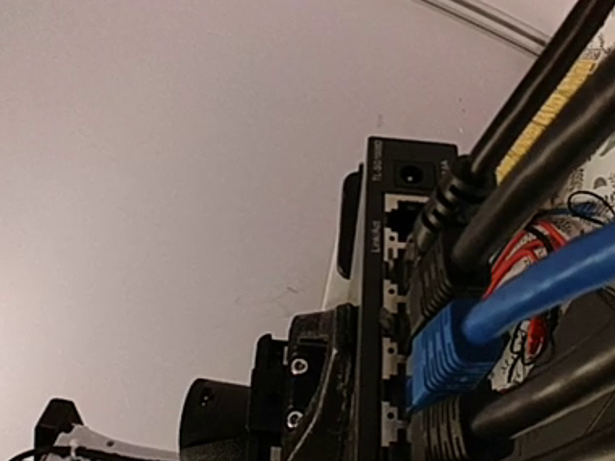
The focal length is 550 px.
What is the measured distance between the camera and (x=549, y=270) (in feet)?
0.193

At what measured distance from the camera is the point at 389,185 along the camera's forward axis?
0.139m

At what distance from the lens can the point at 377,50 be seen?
71.0cm

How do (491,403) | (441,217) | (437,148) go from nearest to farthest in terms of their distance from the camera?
(491,403) < (441,217) < (437,148)

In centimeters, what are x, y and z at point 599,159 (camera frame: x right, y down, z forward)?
(26.3, -6.5, 44.8)

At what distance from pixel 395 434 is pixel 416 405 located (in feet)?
0.035

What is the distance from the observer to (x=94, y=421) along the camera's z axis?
69.3 cm

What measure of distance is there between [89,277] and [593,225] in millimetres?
596

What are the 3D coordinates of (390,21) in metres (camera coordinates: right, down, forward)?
(0.109, -0.285, 0.710)

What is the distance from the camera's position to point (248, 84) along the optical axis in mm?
700

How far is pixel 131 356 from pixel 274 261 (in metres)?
0.230

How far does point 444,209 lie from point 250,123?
622 mm

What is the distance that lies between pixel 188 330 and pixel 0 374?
0.291 meters

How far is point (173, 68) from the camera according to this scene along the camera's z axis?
0.694m

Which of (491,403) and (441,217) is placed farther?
(441,217)

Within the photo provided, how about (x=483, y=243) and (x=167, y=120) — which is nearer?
(x=483, y=243)

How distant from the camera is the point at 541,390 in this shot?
0.192 feet

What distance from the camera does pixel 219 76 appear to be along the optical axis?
0.698 meters

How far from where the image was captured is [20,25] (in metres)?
0.680

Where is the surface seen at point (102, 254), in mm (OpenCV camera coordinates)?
(-269, 32, 692)

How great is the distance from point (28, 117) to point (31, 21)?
138mm

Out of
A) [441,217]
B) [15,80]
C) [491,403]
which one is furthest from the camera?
[15,80]

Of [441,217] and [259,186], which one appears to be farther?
[259,186]
